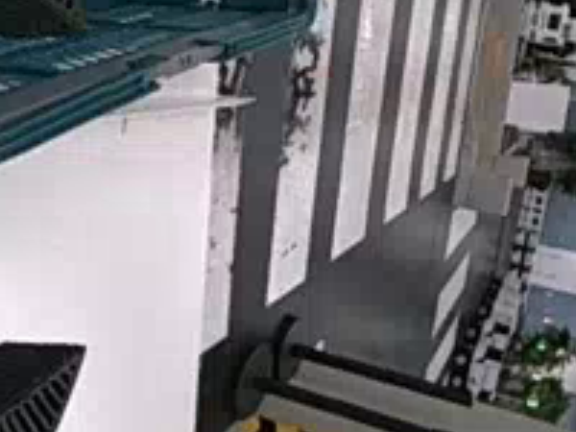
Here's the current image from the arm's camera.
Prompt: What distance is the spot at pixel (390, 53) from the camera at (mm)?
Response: The spot at pixel (390, 53) sits about 3565 mm away.

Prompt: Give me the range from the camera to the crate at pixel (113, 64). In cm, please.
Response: Maybe 29.5 cm.

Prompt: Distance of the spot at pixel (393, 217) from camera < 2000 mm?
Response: no

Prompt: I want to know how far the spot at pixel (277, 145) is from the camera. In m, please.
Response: Depth: 2.501 m.

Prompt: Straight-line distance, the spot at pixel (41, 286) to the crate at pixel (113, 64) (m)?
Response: They're about 0.242 m apart.

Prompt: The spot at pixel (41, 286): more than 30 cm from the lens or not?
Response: yes

